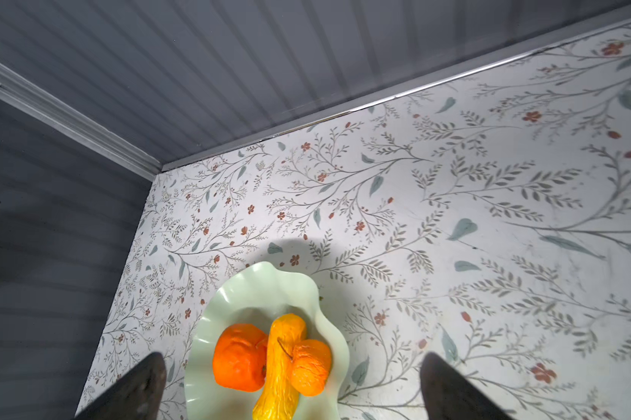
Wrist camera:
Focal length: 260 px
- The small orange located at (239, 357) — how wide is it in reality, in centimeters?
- Around 6.3 centimeters, I'd say.
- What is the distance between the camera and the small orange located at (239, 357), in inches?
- Depth: 11.9 inches.
